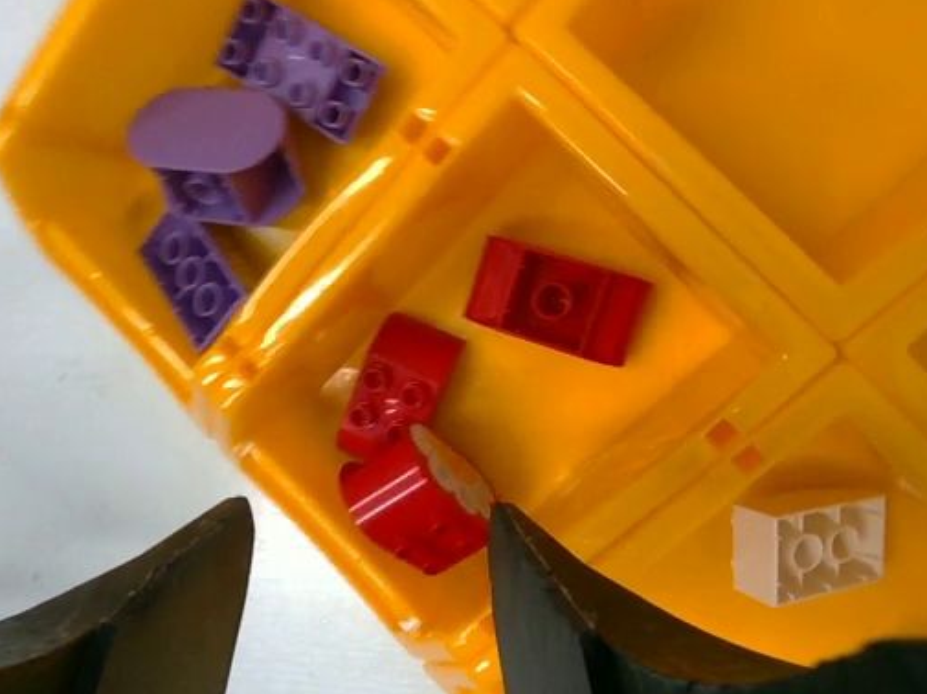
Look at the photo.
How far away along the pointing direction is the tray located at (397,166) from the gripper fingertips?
106 mm
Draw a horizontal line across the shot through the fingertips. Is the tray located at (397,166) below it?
no
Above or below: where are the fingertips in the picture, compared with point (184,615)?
above
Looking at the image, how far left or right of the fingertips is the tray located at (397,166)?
right by 6 mm
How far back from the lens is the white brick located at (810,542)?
239 mm
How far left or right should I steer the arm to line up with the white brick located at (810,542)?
right by 144 mm
